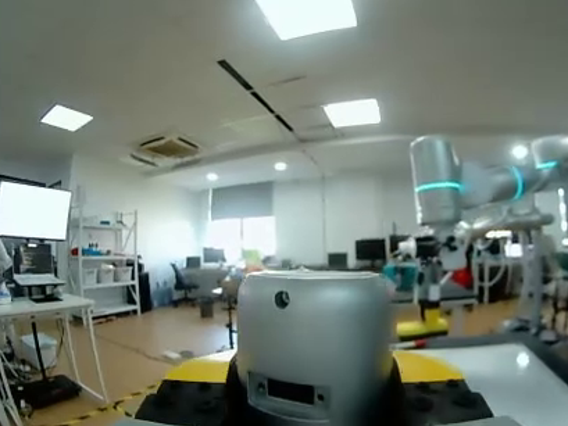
- how far away is pixel <482, 49> from pixel <225, 145>
I need it in m. Leave out the unit.
= 3.58
- Camera distance of pixel <103, 164>? I need it in m. Leave out the unit.
= 4.38
- When you look at this picture and think about how far things are from the camera, which would you say is nearer, pixel <225, 145> or pixel <482, 49>?
= pixel <482, 49>
- What's the z-distance of pixel <295, 58> from the camera? I need it in m. Leave out the unit.
= 2.31
